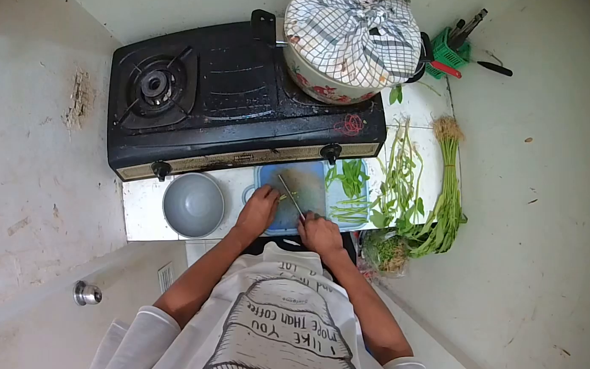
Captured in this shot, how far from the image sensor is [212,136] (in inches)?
22.39

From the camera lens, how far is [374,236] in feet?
3.610

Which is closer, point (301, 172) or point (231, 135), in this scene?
point (231, 135)

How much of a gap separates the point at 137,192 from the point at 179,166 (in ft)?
0.650

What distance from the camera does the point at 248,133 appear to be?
57.6 centimetres

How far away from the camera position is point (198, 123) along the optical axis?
56.1 cm

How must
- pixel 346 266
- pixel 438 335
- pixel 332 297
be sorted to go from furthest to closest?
pixel 438 335 > pixel 346 266 > pixel 332 297

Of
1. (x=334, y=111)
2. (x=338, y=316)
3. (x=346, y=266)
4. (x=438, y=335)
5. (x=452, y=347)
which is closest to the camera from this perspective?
(x=338, y=316)

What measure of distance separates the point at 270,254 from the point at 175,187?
33.6 centimetres

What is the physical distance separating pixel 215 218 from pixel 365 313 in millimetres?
455

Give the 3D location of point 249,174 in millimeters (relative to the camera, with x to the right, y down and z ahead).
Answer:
(-120, -26, 683)

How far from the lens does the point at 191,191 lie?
0.662 metres

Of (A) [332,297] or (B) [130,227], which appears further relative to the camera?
(B) [130,227]

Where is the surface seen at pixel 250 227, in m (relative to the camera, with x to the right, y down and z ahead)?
(-0.098, 0.094, 0.571)

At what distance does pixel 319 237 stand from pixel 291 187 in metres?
0.154

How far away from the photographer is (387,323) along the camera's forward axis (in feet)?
1.321

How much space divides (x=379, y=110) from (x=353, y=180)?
0.205m

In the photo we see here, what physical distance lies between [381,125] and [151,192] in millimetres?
644

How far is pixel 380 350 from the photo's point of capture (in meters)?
0.367

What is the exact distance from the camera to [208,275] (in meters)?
0.446

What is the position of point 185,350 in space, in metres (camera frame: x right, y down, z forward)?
(-0.129, 0.198, 0.247)

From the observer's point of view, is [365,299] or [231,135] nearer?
[365,299]

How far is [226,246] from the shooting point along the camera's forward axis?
526 millimetres
